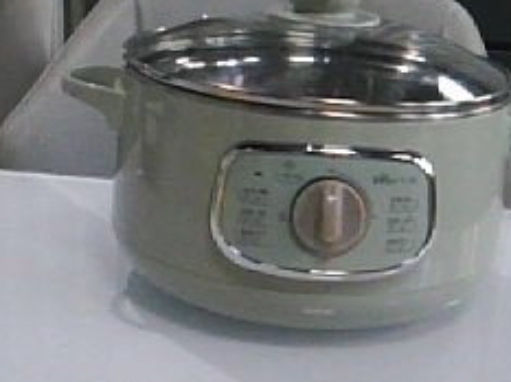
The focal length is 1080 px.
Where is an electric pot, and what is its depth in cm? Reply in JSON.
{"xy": [316, 152], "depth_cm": 56.0}
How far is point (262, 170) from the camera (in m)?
0.564
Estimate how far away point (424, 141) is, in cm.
57.7
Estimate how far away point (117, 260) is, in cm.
72.0
